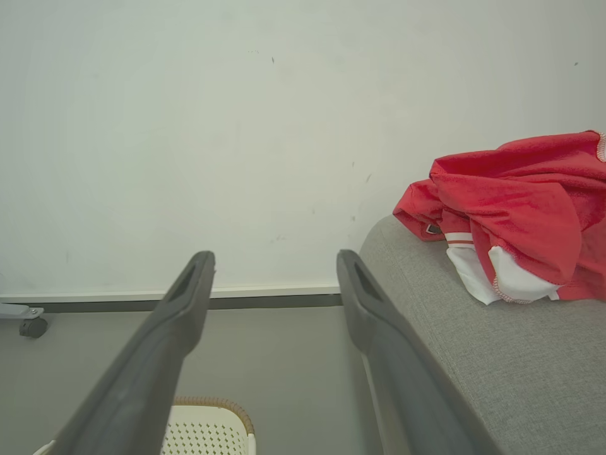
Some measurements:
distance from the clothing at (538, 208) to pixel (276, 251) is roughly 53.5 centimetres
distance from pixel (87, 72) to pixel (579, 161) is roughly 78.2 centimetres
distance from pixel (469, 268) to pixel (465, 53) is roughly 43.9 centimetres
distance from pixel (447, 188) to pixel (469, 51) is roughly 38.3 centimetres
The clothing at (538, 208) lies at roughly 28.2 centimetres from the camera.
